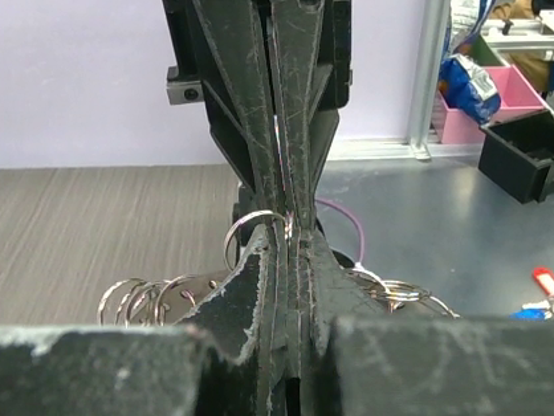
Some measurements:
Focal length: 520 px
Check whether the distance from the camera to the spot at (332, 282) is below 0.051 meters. No
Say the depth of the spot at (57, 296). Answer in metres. 0.635 meters
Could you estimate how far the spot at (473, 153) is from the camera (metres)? 0.840 meters
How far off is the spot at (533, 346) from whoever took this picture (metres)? 0.036 meters
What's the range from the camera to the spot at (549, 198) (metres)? 0.743 meters
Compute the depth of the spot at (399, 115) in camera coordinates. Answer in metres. 0.853 meters
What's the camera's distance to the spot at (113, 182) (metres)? 0.815 meters
